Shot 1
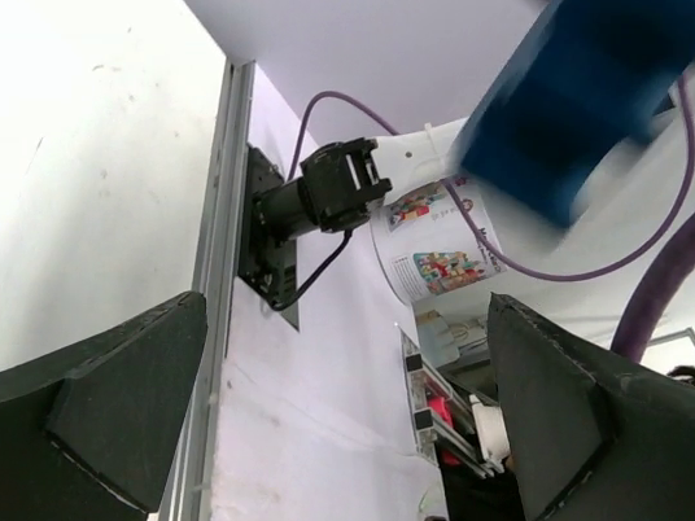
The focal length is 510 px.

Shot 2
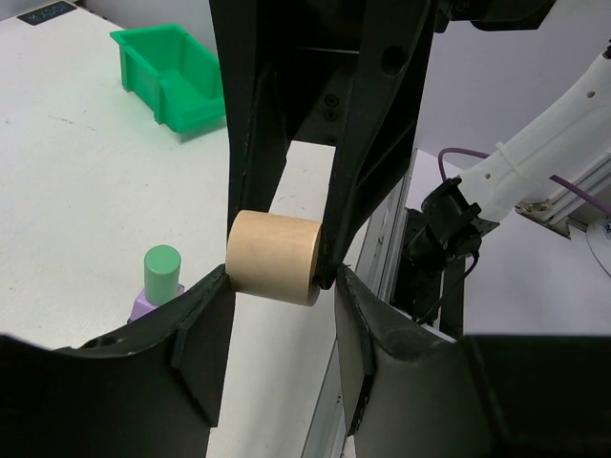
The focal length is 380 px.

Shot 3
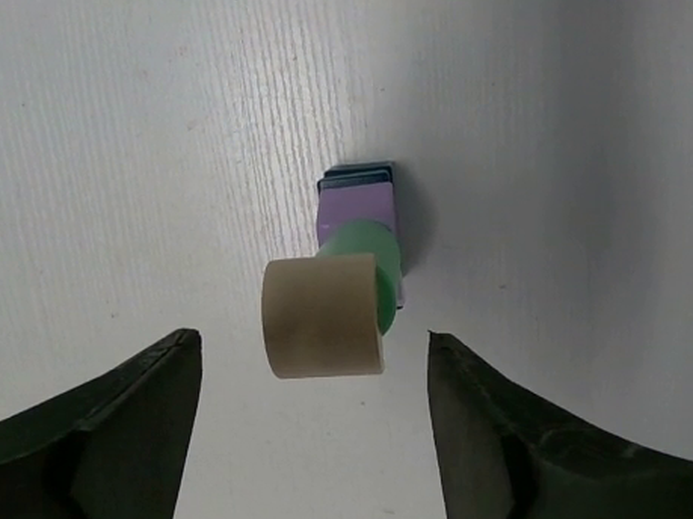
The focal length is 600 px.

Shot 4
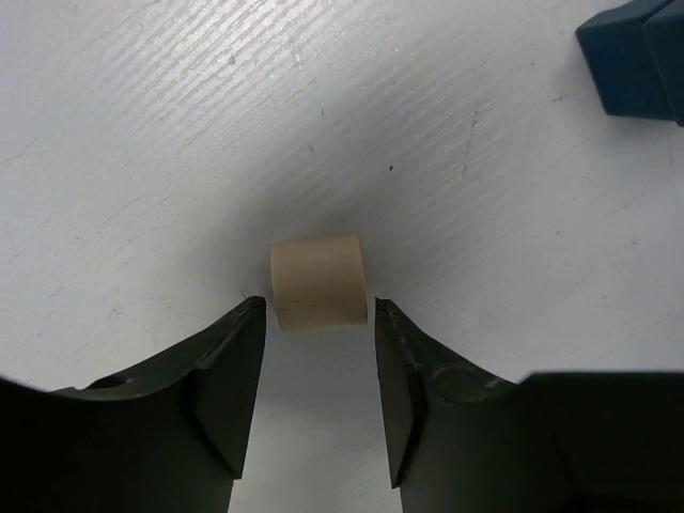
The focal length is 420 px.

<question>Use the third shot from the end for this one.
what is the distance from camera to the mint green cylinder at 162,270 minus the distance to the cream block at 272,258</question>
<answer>About 7.2 inches further away.</answer>
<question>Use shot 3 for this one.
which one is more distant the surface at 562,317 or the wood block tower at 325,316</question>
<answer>Looks like the surface at 562,317.</answer>
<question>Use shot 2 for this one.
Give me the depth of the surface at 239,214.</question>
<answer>Maybe 5.3 inches.</answer>
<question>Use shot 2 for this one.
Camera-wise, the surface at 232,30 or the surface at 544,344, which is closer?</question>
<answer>The nearer one is the surface at 544,344.</answer>
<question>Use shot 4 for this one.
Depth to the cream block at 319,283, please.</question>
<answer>That's 5.2 inches.</answer>
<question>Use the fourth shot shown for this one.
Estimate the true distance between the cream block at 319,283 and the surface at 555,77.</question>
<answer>Best guess: 3.9 inches.</answer>
